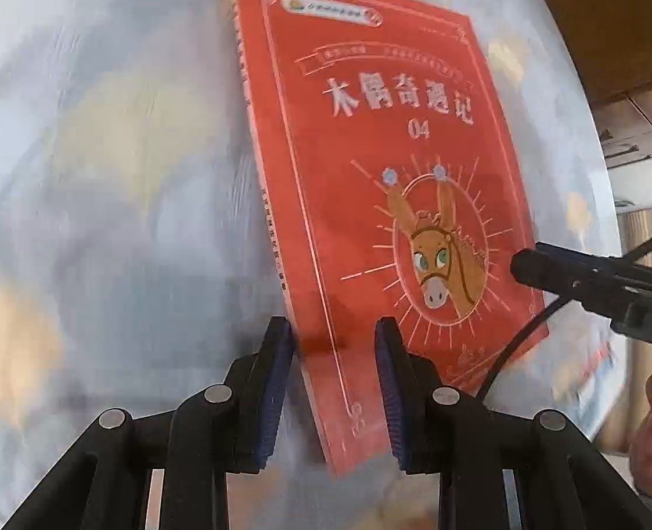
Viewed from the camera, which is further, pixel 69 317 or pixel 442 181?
pixel 442 181

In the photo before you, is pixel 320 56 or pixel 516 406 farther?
pixel 516 406

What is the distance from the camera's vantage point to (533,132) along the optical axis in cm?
22.8

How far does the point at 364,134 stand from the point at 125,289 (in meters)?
0.11

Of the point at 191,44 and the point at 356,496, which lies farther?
the point at 356,496

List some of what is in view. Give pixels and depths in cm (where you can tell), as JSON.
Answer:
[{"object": "patterned tablecloth", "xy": [75, 138], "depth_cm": 9.3}, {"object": "brown cabinet", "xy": [620, 0]}, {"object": "red book", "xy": [394, 173], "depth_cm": 15.1}]

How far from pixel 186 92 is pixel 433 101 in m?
0.12

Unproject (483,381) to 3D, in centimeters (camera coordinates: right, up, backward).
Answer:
(8.7, -6.6, -17.8)

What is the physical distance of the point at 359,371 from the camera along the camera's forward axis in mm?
139

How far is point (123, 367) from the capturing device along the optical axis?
0.322 ft

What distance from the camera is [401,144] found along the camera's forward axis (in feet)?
0.51

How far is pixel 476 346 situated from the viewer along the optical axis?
0.17 metres

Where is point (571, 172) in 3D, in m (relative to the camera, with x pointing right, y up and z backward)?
(0.223, 0.079, -0.261)

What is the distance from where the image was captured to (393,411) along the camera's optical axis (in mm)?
89

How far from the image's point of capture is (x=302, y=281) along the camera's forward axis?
128 mm

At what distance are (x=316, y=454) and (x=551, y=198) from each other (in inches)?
9.51

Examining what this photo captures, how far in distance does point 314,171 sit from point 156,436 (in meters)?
0.10

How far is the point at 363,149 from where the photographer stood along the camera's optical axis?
0.472ft
